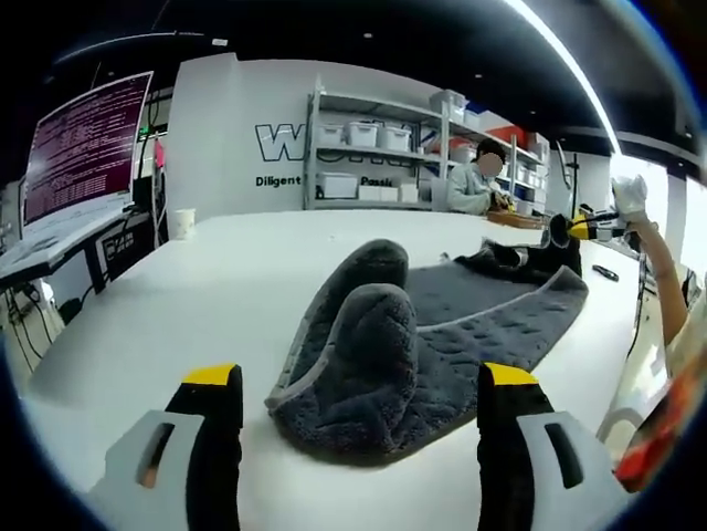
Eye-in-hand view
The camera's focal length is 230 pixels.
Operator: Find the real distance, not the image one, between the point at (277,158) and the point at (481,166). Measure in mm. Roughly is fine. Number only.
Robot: 2137
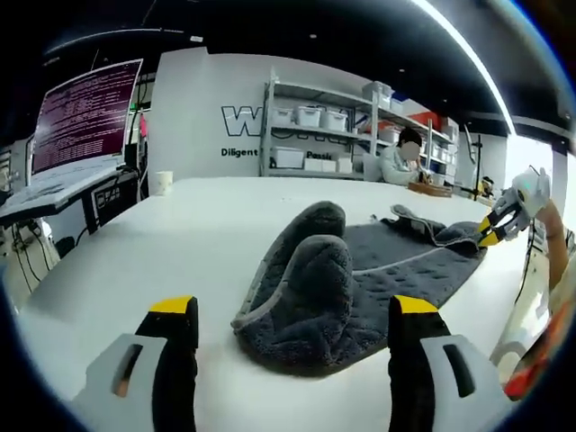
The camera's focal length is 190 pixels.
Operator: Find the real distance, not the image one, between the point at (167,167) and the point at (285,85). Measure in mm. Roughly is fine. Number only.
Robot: 1928
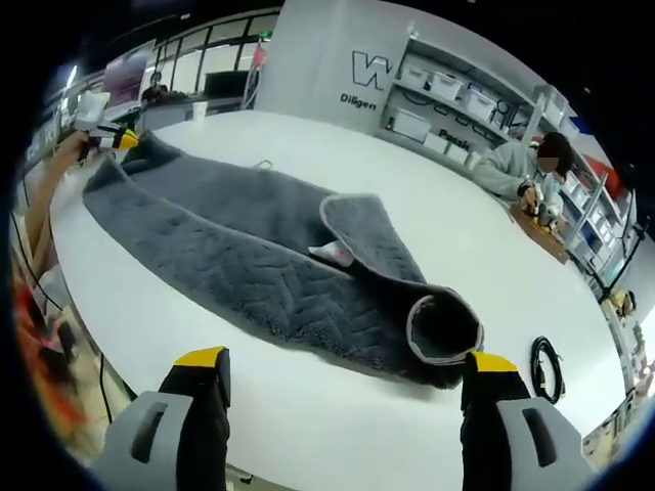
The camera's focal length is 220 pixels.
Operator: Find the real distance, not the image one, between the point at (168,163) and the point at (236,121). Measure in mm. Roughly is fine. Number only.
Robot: 544
